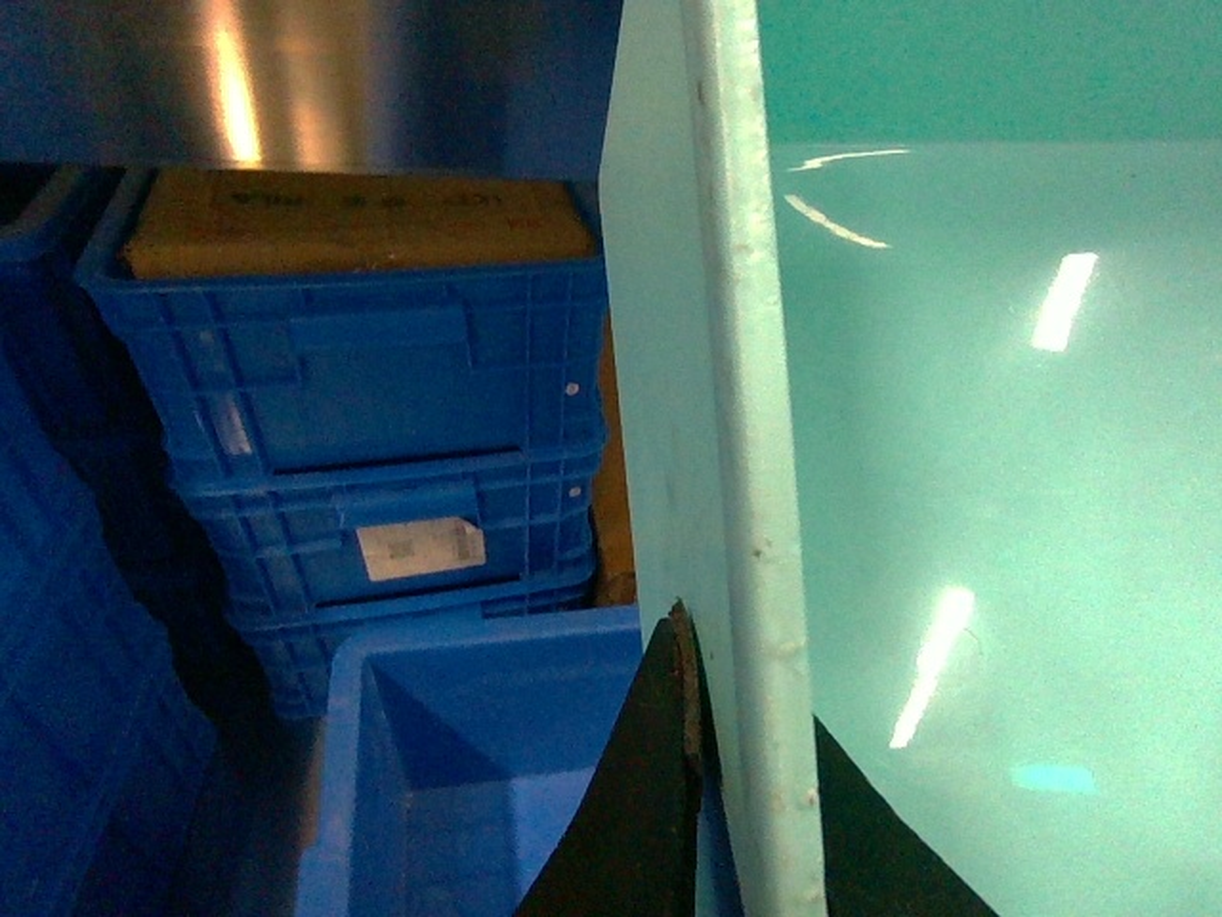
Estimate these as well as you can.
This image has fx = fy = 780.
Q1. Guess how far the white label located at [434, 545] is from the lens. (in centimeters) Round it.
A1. 63 centimeters

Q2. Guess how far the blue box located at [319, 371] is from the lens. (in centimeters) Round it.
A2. 50 centimeters

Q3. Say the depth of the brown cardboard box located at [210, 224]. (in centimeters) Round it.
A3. 49 centimeters

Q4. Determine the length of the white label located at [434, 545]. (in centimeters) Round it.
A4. 9 centimeters

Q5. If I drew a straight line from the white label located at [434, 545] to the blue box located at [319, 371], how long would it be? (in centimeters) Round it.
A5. 18 centimeters

